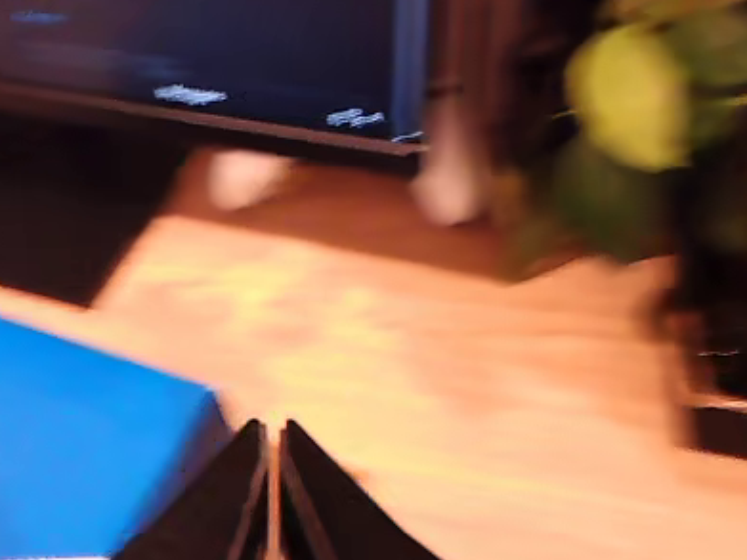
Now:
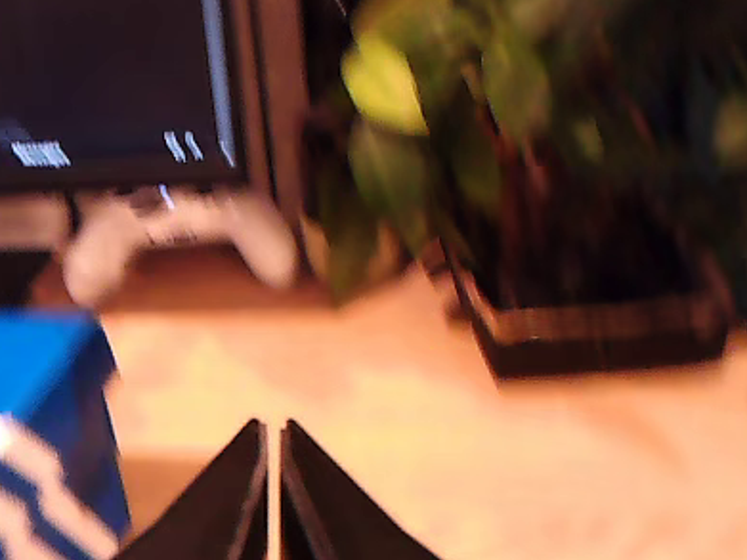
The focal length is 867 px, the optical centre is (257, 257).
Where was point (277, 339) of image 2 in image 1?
[434, 305]
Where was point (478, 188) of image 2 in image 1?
[725, 226]
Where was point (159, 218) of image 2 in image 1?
hidden
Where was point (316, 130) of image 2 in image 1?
[530, 64]
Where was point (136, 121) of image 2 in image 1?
[299, 78]
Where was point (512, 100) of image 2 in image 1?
out of view
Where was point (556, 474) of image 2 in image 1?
out of view
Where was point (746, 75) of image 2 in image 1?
out of view
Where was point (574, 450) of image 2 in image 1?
out of view
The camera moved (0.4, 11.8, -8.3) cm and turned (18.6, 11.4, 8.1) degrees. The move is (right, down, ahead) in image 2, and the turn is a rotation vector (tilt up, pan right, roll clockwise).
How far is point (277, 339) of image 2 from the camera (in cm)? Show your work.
In image 1: (434, 305)
Lens distortion: small
With the camera's turn undone = (434, 305) rotated by (-18.6, -11.4, -8.1) degrees = (290, 584)
Parallax in y = 584 − 339 = 245 px
Pixels from centre = 584 − 257 = 327 px
Depth = (focal length × move down − pixels from centre × move ahead) ÷ parallax = (867 × 11.8 − 327 × (-8.3)) ÷ 245 = (10230.6 − (-2714.1)) ÷ 245 = 12944.7 ÷ 245 = 52.8 cm
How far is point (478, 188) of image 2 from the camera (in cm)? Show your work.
In image 1: (725, 226)
Lens distortion: small
With the camera's turn undone = (725, 226) rotated by (-18.6, -11.4, -8.1) degrees = (542, 453)
Parallax in y = 453 − 188 = 265 px
Pixels from centre = 453 − 257 = 196 px
Depth = (focal length × move down − pixels from centre × move ahead) ÷ parallax = (867 × 11.8 − 196 × (-8.3)) ÷ 265 = (10230.6 − (-1626.8)) ÷ 265 = 11857.4 ÷ 265 = 44.7 cm
